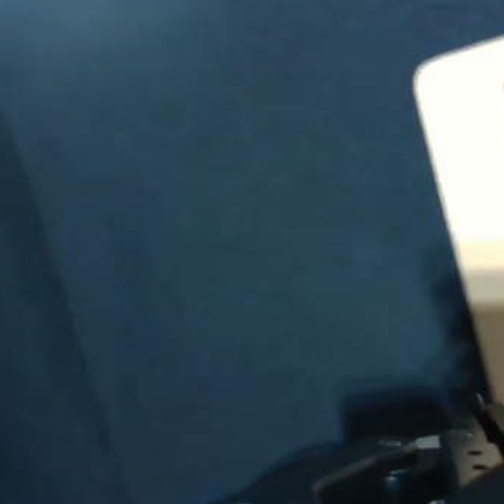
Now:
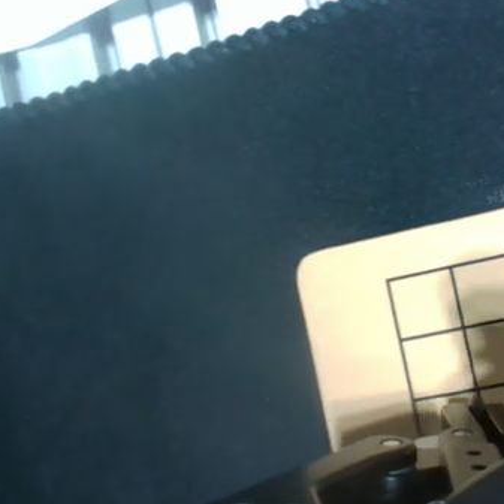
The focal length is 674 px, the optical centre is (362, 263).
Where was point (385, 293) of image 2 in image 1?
[500, 96]
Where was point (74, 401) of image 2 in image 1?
[200, 218]
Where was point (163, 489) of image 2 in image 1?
[289, 295]
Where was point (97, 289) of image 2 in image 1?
[220, 111]
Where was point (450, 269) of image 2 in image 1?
out of view
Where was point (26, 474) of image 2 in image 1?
[156, 290]
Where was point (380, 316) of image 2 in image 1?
[496, 118]
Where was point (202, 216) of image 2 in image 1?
[320, 33]
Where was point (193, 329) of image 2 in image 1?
[314, 143]
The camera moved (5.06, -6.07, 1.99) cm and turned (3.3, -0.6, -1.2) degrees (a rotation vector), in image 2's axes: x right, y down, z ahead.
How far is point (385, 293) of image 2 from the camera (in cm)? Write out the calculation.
Match in image 1: (500, 96)
Lens distortion: small
With the camera's turn undone = (500, 96) rotated by (-3.3, 0.6, 1.2) degrees = (509, 139)
Disparity in y = 139 − 293 = -154 px
Pixels from centre = 139 − 263 = -124 px
Depth = (focal length × move down − pixels from centre × move ahead) / disparity = (674 × (-6.07) − (-124) × 1.99) / (-154) = (-4091.18 − (-246.76)) / (-154) = -3844.42 / (-154) = 25.0 cm
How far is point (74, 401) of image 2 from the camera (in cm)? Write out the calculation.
Match in image 1: (200, 218)
Lens distortion: small
With the camera's turn undone = (200, 218) rotated by (-3.3, 0.6, 1.2) degrees = (208, 254)
Disparity in y = 254 − 401 = -147 px
Pixels from centre = 254 − 263 = -9 px
Depth = (focal length × move down − pixels from centre × move ahead) / disparity = (674 × (-6.07) − (-9) × 1.99) / (-147) = (-4091.18 − (-17.91)) / (-147) = -4073.27 / (-147) = 27.7 cm
